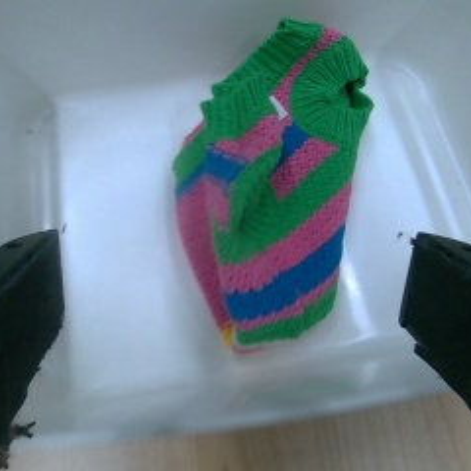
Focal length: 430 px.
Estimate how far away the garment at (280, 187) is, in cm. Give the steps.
Actual span ≈ 9.2 cm
Endpoints: (173, 167), (350, 201)
Apparent span = √((350 − 173)² + (201 − 167)²) = 180 px
Depth = focal length × actual span / apparent span = 430 × 9.2 / 180 = 22.0 cm
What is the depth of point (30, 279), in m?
0.080
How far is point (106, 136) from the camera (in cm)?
25.4
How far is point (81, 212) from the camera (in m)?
0.239
